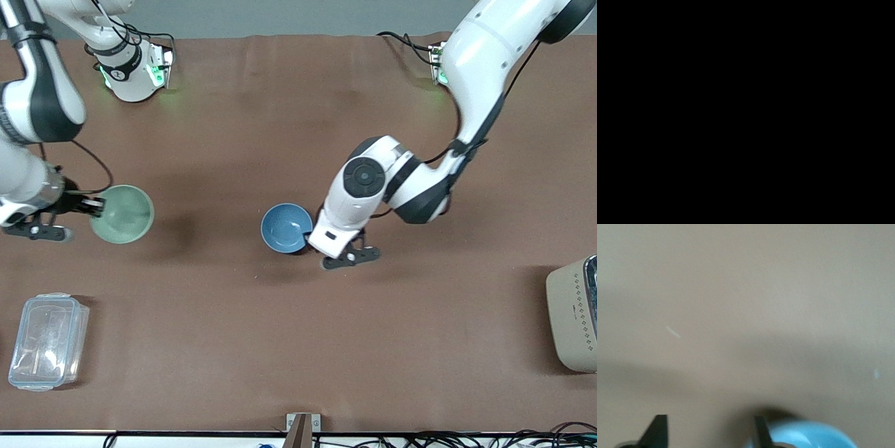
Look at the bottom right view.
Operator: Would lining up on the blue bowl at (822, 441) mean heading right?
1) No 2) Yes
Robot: 2)
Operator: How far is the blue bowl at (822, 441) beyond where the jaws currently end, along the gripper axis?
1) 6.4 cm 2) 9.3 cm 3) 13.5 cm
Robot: 2)
